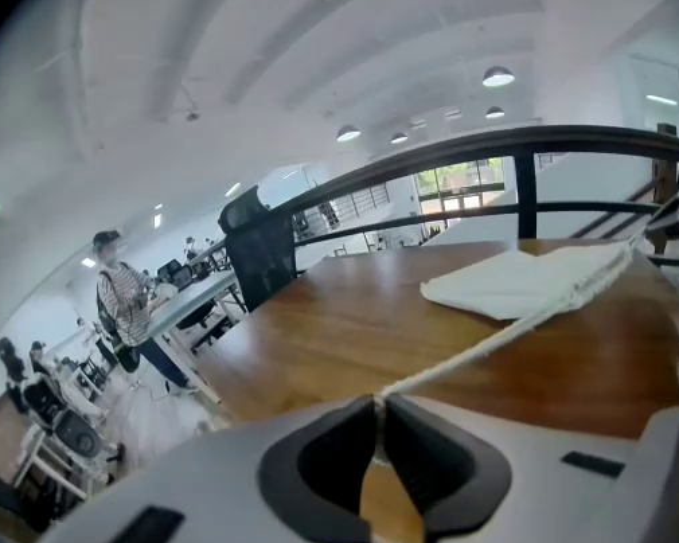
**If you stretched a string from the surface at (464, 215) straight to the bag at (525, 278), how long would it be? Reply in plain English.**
I'd say 15.6 inches.

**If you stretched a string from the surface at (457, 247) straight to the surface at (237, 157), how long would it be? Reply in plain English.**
I'd say 184.8 inches.

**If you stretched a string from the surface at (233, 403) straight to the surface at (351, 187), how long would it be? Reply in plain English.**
I'd say 29.3 inches.

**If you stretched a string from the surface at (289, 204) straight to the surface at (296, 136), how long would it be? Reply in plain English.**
I'd say 177.6 inches.

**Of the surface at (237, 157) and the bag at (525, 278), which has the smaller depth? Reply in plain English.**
I'd say the bag at (525, 278).

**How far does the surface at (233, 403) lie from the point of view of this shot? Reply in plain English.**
It's about 11.2 inches away.

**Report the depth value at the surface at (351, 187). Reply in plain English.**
I'd estimate 29.8 inches.

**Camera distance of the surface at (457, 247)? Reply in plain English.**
19.1 inches or so.

